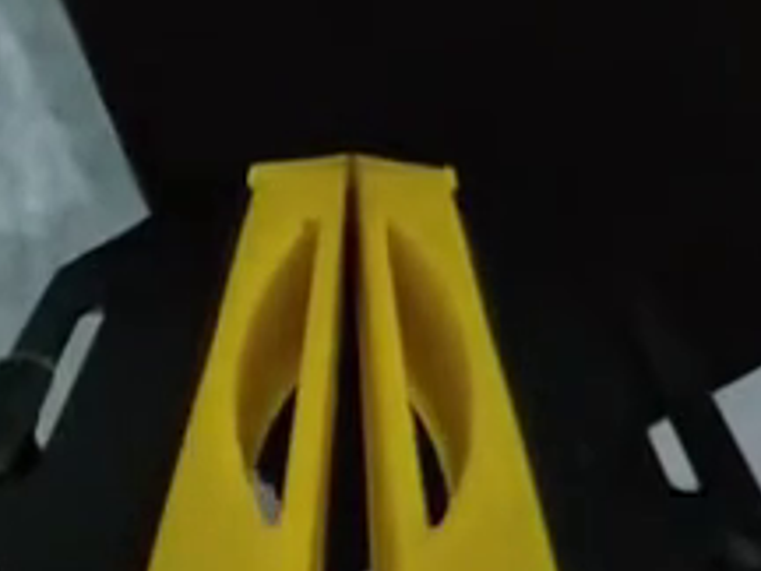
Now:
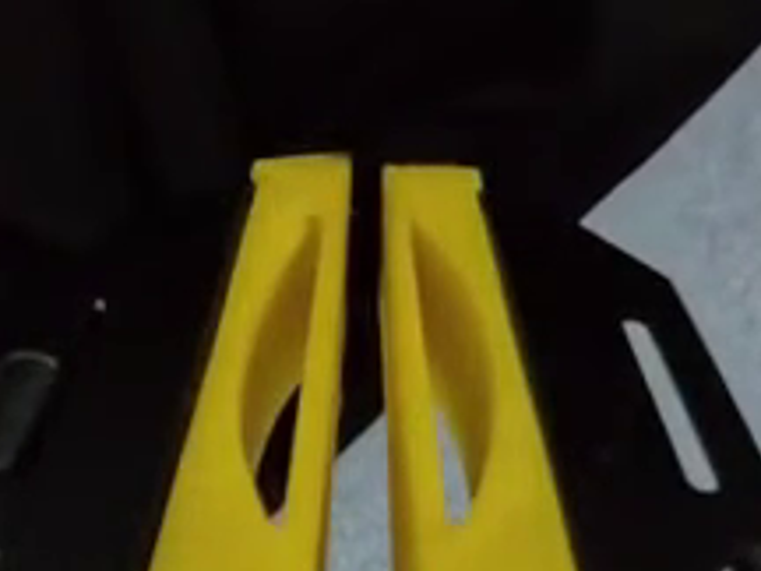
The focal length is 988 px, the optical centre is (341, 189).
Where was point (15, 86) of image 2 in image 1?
out of view
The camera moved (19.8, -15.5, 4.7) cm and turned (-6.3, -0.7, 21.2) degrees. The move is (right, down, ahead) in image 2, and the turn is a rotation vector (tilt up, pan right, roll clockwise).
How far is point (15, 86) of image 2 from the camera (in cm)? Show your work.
Same point in image 1: out of view, so can't triangulate
Depth by eye ≈ 19.9 cm
